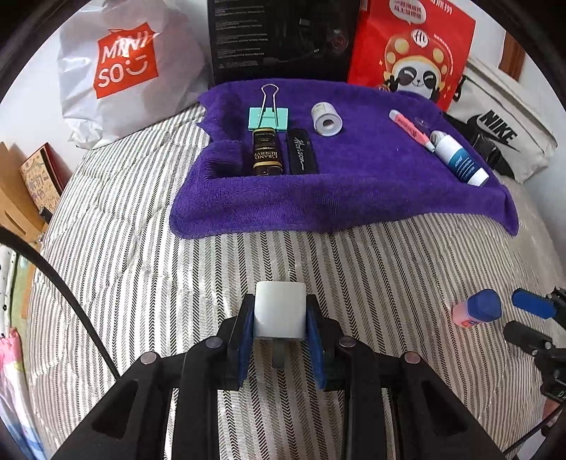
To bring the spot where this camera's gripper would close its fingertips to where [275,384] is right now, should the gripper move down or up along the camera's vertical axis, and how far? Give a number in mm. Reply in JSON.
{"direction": "down", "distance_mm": 43}

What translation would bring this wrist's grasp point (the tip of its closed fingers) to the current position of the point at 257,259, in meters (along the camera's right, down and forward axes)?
(-0.014, -0.025, 0.011)

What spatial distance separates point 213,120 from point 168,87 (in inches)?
5.07

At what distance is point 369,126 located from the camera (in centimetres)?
22.8

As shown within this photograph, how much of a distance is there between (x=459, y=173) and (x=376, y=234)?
0.17 meters

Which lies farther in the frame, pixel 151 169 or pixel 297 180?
pixel 151 169

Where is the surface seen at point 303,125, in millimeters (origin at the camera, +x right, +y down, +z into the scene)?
(27, -135, 217)

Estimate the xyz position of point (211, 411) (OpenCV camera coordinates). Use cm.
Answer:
(-2.0, 4.8, 4.7)

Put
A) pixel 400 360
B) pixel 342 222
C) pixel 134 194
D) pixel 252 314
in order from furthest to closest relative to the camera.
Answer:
pixel 134 194 → pixel 342 222 → pixel 252 314 → pixel 400 360

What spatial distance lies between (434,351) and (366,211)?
11.3 centimetres

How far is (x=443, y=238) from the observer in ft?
0.51

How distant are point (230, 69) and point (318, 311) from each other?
0.33 m

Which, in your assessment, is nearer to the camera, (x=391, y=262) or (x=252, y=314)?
(x=252, y=314)

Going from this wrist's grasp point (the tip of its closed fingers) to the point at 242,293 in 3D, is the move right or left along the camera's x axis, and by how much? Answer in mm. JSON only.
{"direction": "left", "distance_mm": 23}

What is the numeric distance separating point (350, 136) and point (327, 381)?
0.23m

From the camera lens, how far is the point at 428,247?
0.488 ft

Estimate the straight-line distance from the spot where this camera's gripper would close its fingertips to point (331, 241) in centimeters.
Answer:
5.6

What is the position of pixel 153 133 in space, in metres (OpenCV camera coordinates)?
(-0.169, -0.151, 0.227)

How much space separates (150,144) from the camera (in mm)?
213

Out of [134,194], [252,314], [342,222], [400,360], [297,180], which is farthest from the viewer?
[134,194]

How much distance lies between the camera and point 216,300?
5.01 inches

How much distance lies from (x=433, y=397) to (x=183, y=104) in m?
0.37

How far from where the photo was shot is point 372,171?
18.3 cm

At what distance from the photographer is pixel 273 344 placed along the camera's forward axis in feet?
0.34

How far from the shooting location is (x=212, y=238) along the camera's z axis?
0.488ft

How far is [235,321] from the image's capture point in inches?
3.66
